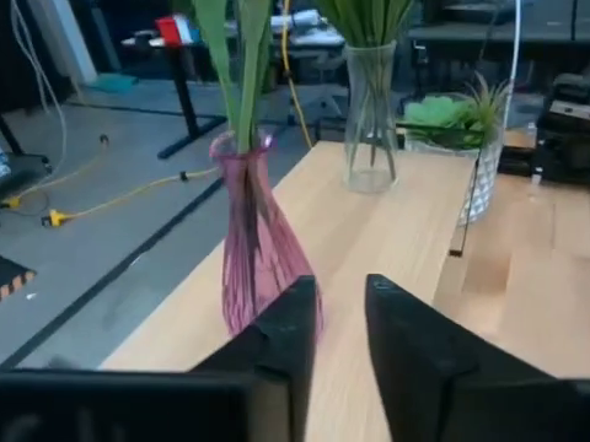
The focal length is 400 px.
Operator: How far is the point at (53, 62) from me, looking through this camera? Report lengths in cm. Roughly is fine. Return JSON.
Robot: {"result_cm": 363}
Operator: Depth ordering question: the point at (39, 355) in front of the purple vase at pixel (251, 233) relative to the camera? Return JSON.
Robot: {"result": false}
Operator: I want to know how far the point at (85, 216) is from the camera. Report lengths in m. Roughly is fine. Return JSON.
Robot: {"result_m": 2.31}
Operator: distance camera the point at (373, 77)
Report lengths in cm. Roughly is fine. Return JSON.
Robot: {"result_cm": 37}
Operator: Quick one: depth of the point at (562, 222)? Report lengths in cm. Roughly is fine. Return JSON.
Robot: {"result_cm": 58}
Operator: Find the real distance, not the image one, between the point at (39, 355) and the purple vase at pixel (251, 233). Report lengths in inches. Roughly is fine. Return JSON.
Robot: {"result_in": 68}
